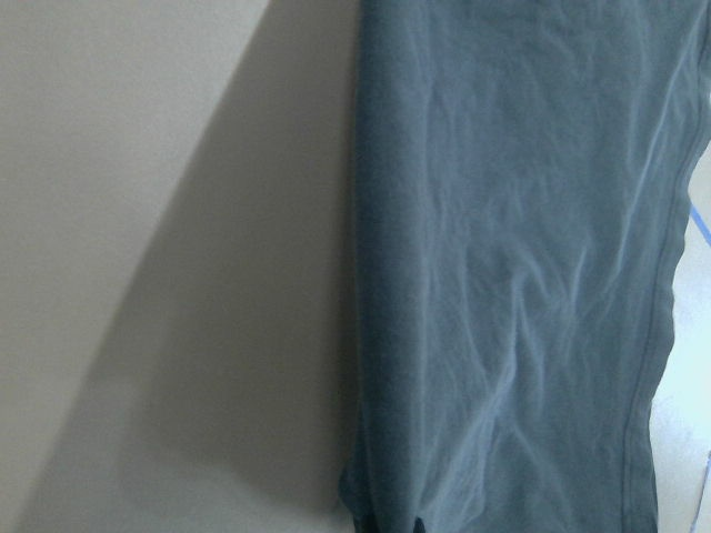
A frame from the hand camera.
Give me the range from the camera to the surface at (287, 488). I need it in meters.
approx. 0.219m
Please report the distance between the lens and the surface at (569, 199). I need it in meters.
approx. 0.317m
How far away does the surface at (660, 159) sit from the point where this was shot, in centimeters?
approx. 39.7cm
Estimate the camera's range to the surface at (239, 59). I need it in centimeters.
approx. 19.2cm
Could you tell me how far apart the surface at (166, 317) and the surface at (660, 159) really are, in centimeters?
approx. 38.4cm
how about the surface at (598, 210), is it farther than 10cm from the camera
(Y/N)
Y
